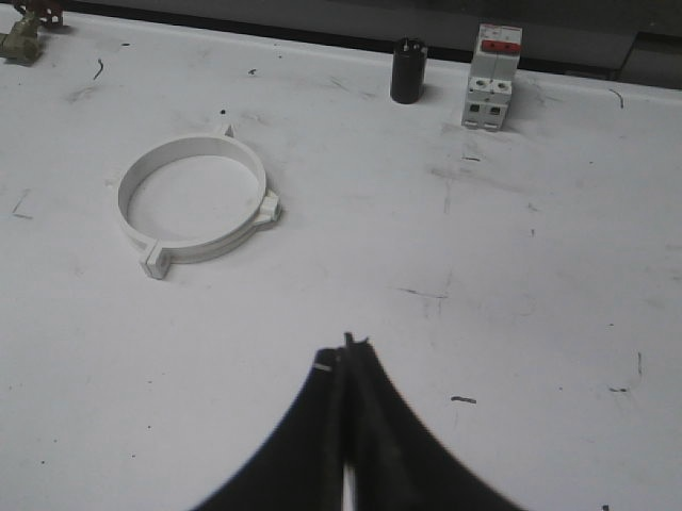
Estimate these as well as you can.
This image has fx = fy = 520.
- Estimate how far from the lens the spot at (192, 73) is. A rough figure will do. Tell me briefly.
- I'd say 53 centimetres.
- Estimate how far from the lens the spot at (361, 170) is. A rough figure will do. Tell me briefly.
- I'd say 45 centimetres.
- Estimate how far from the lens the spot at (626, 128) is. A rough figure will do. Tell me briefly.
- I'd say 48 centimetres.
- Estimate how far from the lens the spot at (64, 449) is. A rough figure will do. Tell me briefly.
- I'd say 32 centimetres.
- Estimate how far from the lens the spot at (329, 247) is. A rough figure will do. Tell me briefly.
- I'd say 41 centimetres.
- Estimate how far from the lens the spot at (220, 137) is. A rough figure will do. Tell me briefly.
- I'd say 45 centimetres.
